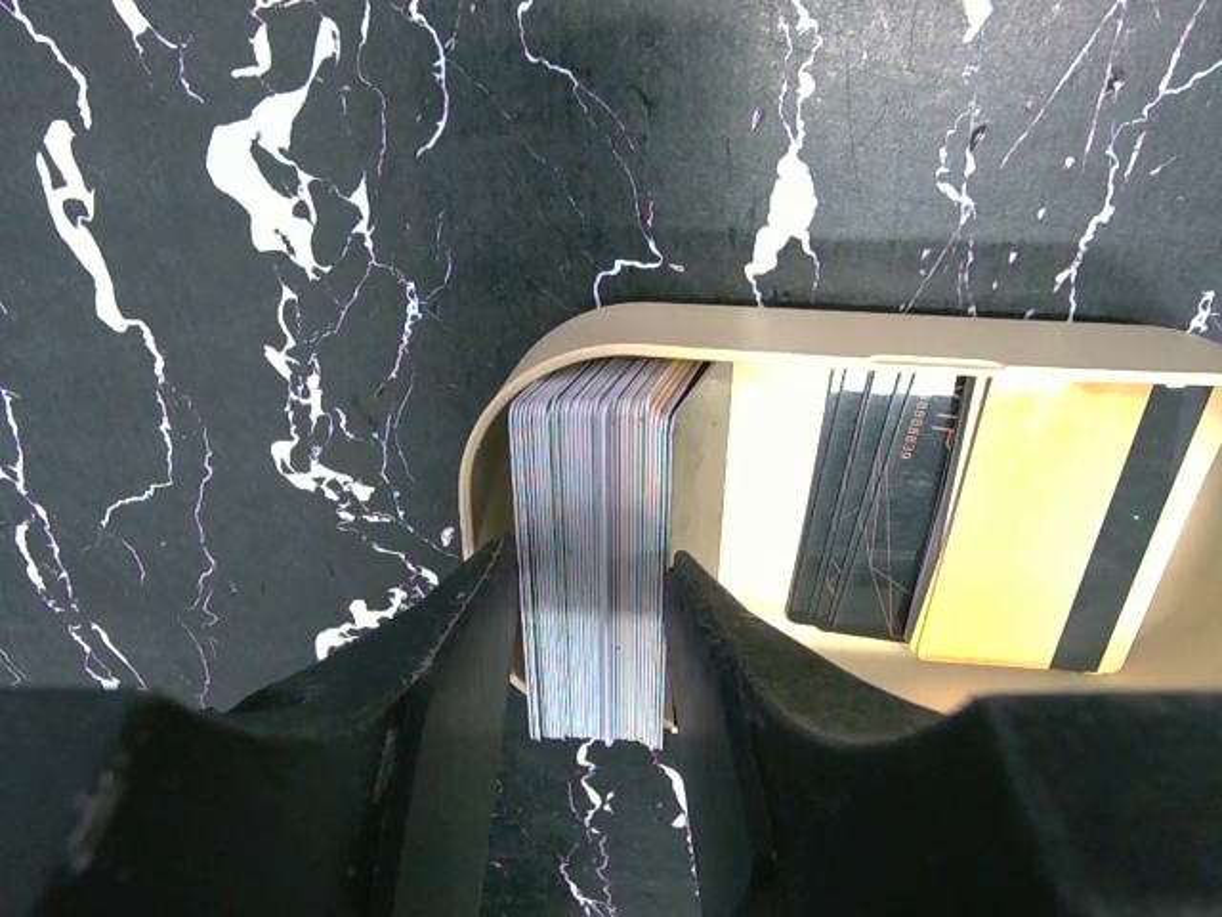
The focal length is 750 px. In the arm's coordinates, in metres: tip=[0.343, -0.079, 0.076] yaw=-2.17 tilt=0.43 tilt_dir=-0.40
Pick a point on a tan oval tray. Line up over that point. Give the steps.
Tan oval tray: at (1177, 650)
Going straight down, the gripper lands at: (588, 559)
Error right in the picture ≈ 0.144 m
Error up in the picture ≈ -0.040 m
Picture right, in the arm's axes = (cos(yaw), sin(yaw)) = (cos(-2.17), sin(-2.17)) = (-0.564, -0.826)
Picture up, in the arm's axes = (-sin(yaw), cos(yaw)) = (0.826, -0.564)
Move = error right × picture right + error up × picture up = 0.144 × (-0.564, -0.826) + (-0.040) × (0.826, -0.564) = (-0.114, -0.096) m
Target = tip + move = (0.343, -0.079) + (-0.114, -0.096) = (0.229, -0.175) m
Length of the move = √((-0.114)² + (-0.096)²) = 0.149 m
Lined up already (within 0.02 m)? 0.149 ≥ 0.02, so no
